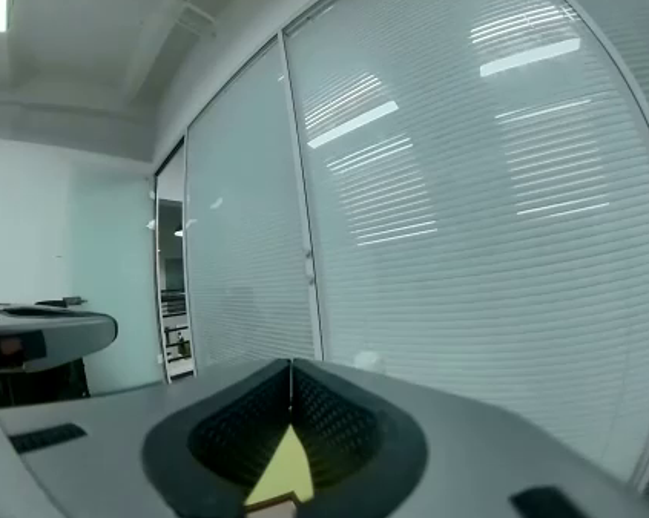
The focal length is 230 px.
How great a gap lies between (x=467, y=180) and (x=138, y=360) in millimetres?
2545

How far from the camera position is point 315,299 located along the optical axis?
0.772m

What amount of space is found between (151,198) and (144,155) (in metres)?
0.486

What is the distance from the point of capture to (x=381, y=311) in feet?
2.137

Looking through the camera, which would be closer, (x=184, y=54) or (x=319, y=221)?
(x=319, y=221)

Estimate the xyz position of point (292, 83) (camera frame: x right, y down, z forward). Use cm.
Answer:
(-11.7, -74.2, 81.5)

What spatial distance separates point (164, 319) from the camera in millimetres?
2194

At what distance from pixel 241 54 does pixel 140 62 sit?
4.395 feet

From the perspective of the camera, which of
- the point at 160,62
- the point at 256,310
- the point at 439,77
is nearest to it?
the point at 439,77

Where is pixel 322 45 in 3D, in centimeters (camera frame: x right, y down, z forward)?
(2.1, -85.4, 71.5)

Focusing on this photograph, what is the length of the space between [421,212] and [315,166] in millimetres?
395

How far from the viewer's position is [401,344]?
0.618 meters

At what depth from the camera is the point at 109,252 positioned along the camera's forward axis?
1481 millimetres

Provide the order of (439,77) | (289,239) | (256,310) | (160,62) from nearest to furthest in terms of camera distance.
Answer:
(439,77) < (289,239) < (256,310) < (160,62)

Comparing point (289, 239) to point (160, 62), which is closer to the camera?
point (289, 239)

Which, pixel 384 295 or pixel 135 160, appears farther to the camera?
pixel 135 160

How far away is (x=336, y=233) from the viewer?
2.387ft

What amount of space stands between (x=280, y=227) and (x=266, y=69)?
31.69 inches

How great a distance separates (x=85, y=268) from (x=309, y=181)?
2.007 metres

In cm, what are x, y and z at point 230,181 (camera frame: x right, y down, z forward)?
(-45.5, -38.2, 103.2)

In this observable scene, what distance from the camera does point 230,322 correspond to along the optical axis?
1.059 meters

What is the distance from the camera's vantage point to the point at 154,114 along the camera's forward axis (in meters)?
1.819

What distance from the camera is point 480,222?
495mm
